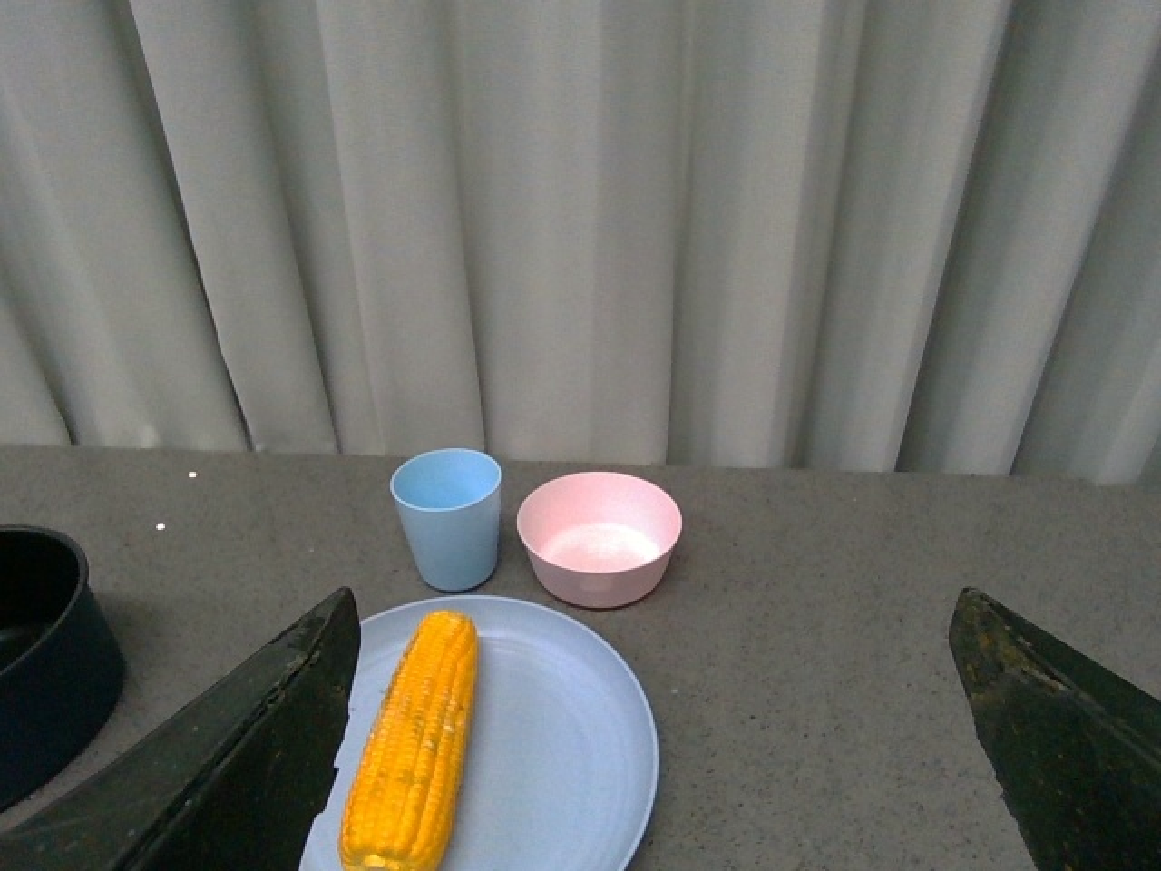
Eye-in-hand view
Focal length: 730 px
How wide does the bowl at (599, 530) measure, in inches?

It's about 4.5 inches across.

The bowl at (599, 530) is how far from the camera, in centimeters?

Depth: 58.0 centimeters.

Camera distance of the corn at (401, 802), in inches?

About 13.0 inches from the camera.

